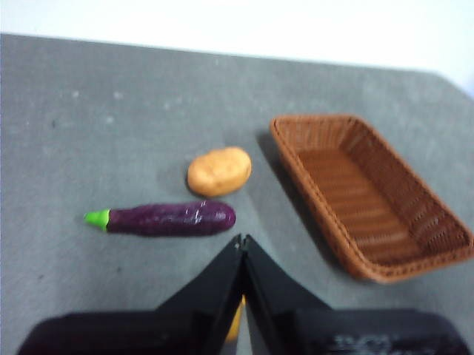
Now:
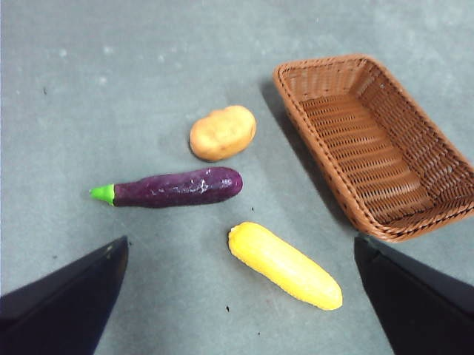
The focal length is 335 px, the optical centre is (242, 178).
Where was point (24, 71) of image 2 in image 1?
[37, 106]
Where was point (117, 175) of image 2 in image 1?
[112, 204]
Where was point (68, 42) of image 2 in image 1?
[82, 86]
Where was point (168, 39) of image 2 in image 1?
[174, 91]
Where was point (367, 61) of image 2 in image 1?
[356, 122]
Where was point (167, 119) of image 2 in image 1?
[167, 157]
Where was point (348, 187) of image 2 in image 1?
[339, 227]
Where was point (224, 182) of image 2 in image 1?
[217, 215]
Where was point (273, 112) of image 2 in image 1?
[268, 159]
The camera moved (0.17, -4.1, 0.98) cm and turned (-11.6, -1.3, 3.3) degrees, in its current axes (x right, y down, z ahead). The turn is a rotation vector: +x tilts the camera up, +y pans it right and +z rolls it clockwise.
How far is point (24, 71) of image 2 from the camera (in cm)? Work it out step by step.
Same point in image 1: (37, 106)
Lens distortion: small
Without the rotation = (37, 106) rotated by (11.6, 1.3, -3.3) degrees = (29, 45)
Parallax in y = 45 − 71 = -26 px
Pixels from centre = 45 − 178 = -133 px
Depth = (focal length × move down − pixels from centre × move ahead) / parallax = (335 × (-4.1) − (-133) × 0.98) / (-26) = (-1373.5 − (-130.34)) / (-26) = -1243.16 / (-26) = 47.8 cm
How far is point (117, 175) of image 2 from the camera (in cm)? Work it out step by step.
Same point in image 1: (112, 204)
Lens distortion: small
Without the rotation = (112, 204) rotated by (11.6, 1.3, -3.3) degrees = (120, 143)
Parallax in y = 143 − 175 = -32 px
Pixels from centre = 143 − 178 = -35 px
Depth = (focal length × move down − pixels from centre × move ahead) / parallax = (335 × (-4.1) − (-35) × 0.98) / (-32) = (-1373.5 − (-34.3)) / (-32) = -1339.2 / (-32) = 41.9 cm
